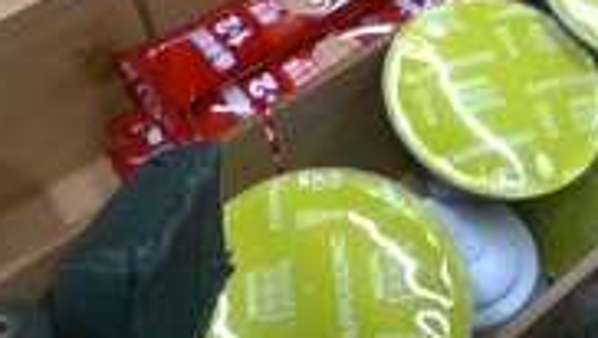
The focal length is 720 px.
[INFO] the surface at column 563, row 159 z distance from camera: 15.4 centimeters
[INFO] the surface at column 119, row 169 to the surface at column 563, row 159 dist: 12.3 centimeters
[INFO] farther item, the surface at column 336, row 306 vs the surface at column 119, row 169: The surface at column 119, row 169
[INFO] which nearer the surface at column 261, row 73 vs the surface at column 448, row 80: The surface at column 448, row 80
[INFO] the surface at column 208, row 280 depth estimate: 9.0 centimeters
